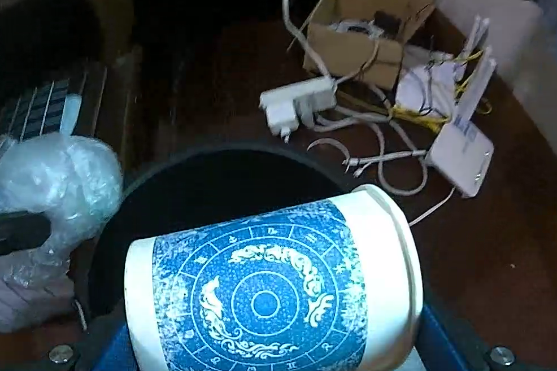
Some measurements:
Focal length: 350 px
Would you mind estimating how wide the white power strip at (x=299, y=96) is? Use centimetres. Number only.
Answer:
8.2
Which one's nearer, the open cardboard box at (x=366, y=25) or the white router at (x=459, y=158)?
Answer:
white router
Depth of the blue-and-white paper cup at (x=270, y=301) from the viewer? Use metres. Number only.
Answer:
0.088
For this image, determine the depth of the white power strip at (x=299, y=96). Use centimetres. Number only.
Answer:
59.6
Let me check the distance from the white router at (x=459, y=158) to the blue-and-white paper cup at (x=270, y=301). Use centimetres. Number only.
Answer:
55.8
